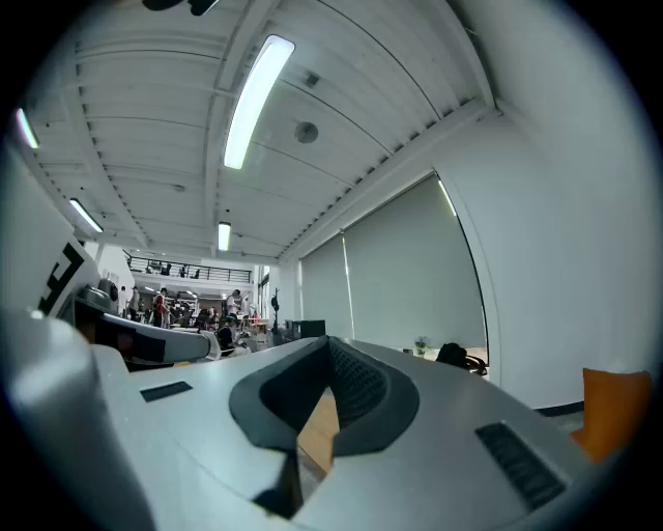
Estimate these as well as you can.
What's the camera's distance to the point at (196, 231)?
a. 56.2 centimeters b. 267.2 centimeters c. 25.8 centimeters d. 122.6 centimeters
b
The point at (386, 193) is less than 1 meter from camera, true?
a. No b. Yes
a
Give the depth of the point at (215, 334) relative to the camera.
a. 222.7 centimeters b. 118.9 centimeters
a
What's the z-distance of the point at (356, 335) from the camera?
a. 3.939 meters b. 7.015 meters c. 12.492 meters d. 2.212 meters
d
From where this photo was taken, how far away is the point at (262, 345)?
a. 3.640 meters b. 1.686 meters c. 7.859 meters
a
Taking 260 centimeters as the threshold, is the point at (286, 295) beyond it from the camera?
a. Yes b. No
a
